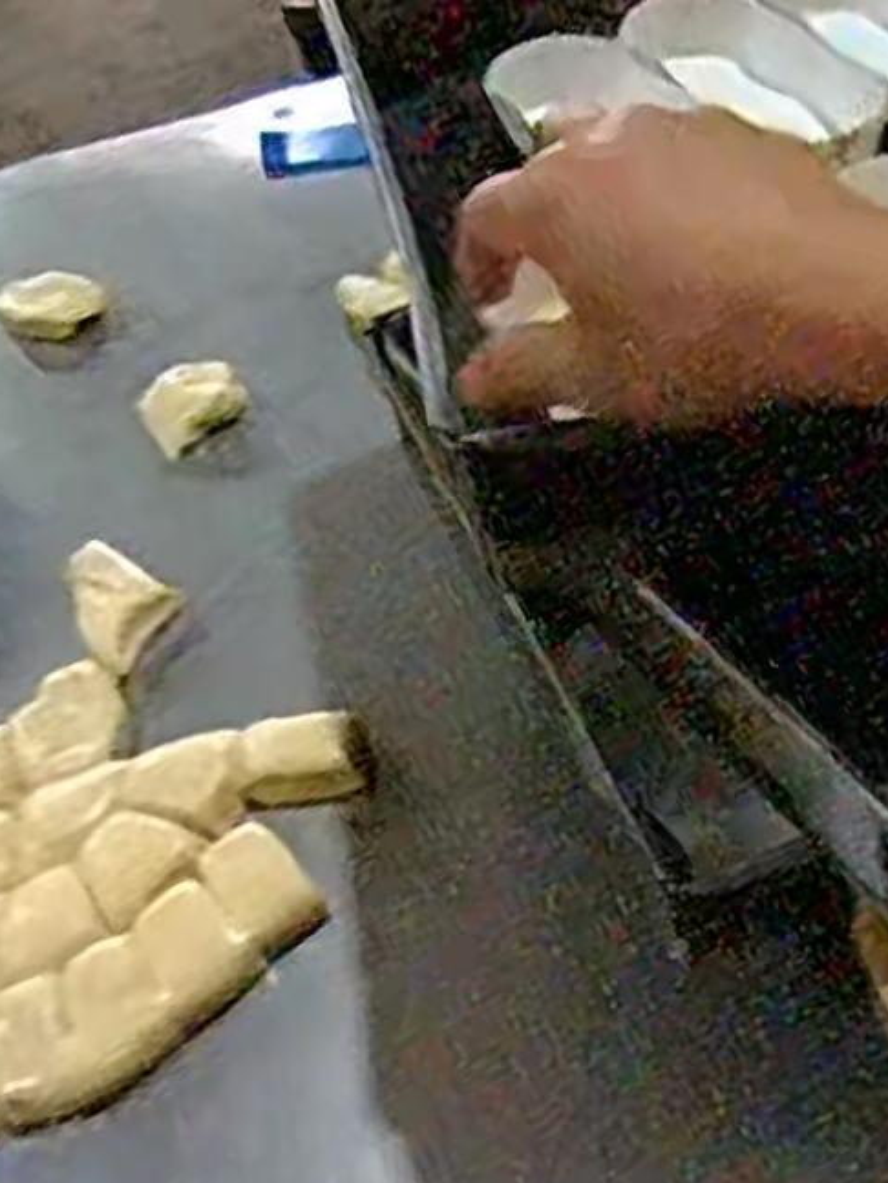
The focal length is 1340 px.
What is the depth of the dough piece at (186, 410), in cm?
82.2
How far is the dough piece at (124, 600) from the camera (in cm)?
72.9
